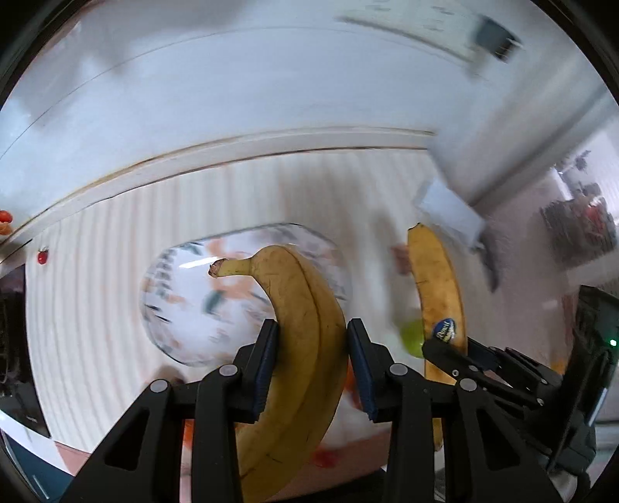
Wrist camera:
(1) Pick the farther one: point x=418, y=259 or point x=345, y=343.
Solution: Point x=418, y=259
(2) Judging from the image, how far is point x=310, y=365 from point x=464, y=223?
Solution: Around 44.0 cm
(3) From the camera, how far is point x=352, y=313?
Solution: Around 32.8 cm
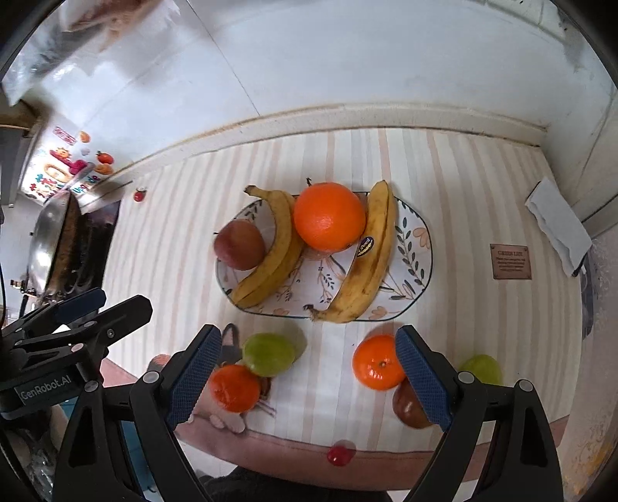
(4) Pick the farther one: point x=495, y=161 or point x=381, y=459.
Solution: Point x=495, y=161
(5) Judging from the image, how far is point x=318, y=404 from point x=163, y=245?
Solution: Around 38.4 cm
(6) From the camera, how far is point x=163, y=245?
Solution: Around 39.8 cm
